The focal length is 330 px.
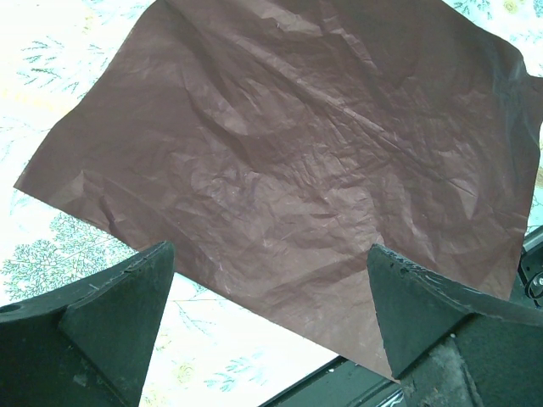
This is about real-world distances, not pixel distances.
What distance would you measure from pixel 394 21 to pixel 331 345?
1.449ft

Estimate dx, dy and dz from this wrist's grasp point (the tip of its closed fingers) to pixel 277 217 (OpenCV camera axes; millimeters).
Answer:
(8, -8, 212)

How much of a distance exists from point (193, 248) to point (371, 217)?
211mm

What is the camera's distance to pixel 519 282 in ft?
1.465

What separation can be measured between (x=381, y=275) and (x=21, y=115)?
34.4 centimetres

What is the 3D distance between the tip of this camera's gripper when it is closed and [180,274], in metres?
0.197

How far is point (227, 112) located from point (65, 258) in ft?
0.705

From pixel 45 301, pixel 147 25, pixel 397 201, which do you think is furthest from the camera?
pixel 397 201

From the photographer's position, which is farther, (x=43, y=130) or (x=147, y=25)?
(x=147, y=25)

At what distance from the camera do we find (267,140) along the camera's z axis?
37.4 centimetres

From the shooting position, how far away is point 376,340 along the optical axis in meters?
0.366

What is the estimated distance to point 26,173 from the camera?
0.295 meters

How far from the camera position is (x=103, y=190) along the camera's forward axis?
1.024 ft

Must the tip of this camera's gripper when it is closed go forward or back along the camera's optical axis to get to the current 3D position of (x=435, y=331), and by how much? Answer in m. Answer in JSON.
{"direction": "back", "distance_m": 0.063}

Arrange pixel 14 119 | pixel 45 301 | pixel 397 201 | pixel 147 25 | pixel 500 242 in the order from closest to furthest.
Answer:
pixel 45 301, pixel 14 119, pixel 147 25, pixel 397 201, pixel 500 242

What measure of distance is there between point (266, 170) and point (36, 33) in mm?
263

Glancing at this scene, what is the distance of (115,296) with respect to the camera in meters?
0.095

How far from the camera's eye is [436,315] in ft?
0.282

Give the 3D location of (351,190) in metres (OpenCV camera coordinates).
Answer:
(0.094, -0.020, 0.396)

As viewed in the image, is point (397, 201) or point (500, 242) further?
point (500, 242)

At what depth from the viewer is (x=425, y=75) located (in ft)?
1.520

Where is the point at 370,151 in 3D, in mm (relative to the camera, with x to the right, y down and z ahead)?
(122, -69, 413)

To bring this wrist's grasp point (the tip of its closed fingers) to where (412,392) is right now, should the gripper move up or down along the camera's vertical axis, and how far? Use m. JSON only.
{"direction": "down", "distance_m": 0.038}

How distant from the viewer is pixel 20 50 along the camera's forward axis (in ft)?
1.027

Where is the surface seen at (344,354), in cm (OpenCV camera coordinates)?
(7.8, 15.9, 35.5)

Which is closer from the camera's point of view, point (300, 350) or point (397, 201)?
point (300, 350)

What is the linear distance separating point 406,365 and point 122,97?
342 millimetres
